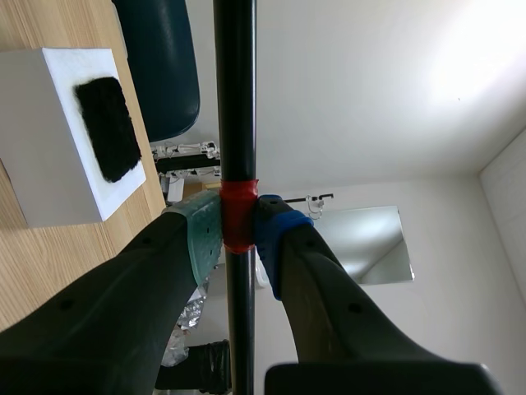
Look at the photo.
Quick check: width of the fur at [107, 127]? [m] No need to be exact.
0.04 meters or so.
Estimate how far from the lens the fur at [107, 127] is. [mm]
The fur at [107, 127] sits about 300 millimeters away.
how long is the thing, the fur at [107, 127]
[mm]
Roughly 92 millimeters at its longest.
